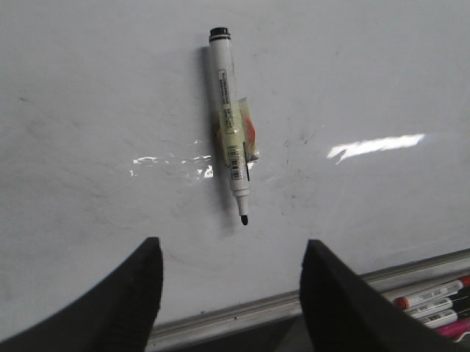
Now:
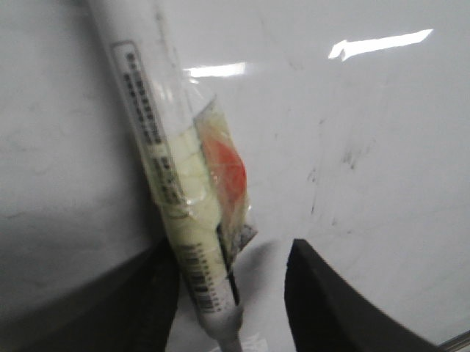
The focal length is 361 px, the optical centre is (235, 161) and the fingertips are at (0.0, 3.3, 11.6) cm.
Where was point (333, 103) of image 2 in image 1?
[293, 111]
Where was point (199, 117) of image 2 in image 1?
[240, 100]
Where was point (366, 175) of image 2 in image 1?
[313, 148]
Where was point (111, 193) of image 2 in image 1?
[200, 136]
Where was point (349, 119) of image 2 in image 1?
[302, 118]
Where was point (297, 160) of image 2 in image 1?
[278, 135]
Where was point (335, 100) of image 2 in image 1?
[294, 109]
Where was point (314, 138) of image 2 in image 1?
[285, 126]
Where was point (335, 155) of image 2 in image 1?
[296, 135]
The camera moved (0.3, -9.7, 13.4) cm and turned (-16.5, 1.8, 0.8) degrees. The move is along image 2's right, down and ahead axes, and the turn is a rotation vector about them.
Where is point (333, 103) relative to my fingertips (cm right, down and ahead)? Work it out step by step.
Match in image 1: (293, 111)
Lens distortion: small
With the camera's turn undone = (293, 111) rotated by (16.5, -1.8, -0.8) degrees = (284, -3)
Disparity in y = -3 - 103 = -106 px
Pixels from centre = -3 - 161 = -164 px
Depth = (focal length * move down - pixels from centre * move ahead) / disparity = (361 * (-9.7) - (-164) * 13.4) / (-106) = (-3501.7 - (-2197.6)) / (-106) = -1304.1 / (-106) = 12.3 cm
Right of the camera = (x - centre x) * depth / focal length = (333 - 235) * 12.3 / 361 = 3.3 cm
Down from the camera = (y - centre y) * depth / focal length = (103 - 161) * 12.3 / 361 = -2.0 cm
Offset = (right, down, depth) - fingertips = (3.3, -2.0, 12.3) - (0.0, 3.3, 11.6) = (3.3, -5.3, 0.7) cm
Would the fingertips close on that exact spot? no
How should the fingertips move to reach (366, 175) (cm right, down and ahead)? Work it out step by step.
Match in image 1: (313, 148)
Lens distortion: small
With the camera's turn undone = (313, 148) rotated by (16.5, -1.8, -0.8) degrees = (304, 39)
Disparity in y = 39 - 175 = -136 px
Pixels from centre = 39 - 161 = -122 px
Depth = (focal length * move down - pixels from centre * move ahead) / disparity = (361 * (-9.7) - (-122) * 13.4) / (-136) = (-3501.7 - (-1634.8)) / (-136) = -1866.9 / (-136) = 13.7 cm
Right of the camera = (x - centre x) * depth / focal length = (366 - 235) * 13.7 / 361 = 5.0 cm
Down from the camera = (y - centre y) * depth / focal length = (175 - 161) * 13.7 / 361 = 0.5 cm
Offset = (right, down, depth) - fingertips = (5.0, 0.5, 13.7) - (0.0, 3.3, 11.6) = (5.0, -2.8, 2.1) cm
Would the fingertips close on that exact spot? no
